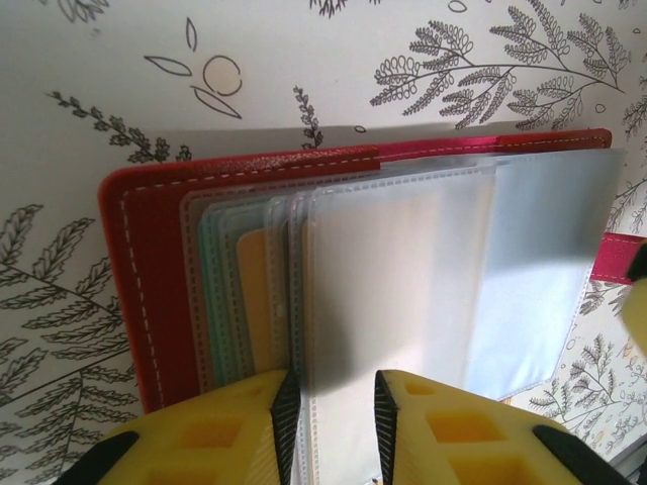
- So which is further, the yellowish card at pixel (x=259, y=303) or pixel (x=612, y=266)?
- I think pixel (x=612, y=266).
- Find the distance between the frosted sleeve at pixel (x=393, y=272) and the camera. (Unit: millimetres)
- 93 millimetres or so.
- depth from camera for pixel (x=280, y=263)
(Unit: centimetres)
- Estimated at 8 centimetres.
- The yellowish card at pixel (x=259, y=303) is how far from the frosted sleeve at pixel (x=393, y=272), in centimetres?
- Around 3 centimetres.
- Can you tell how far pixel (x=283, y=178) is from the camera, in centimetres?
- I'd say 8 centimetres.
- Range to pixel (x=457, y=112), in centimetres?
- Looks like 11 centimetres.
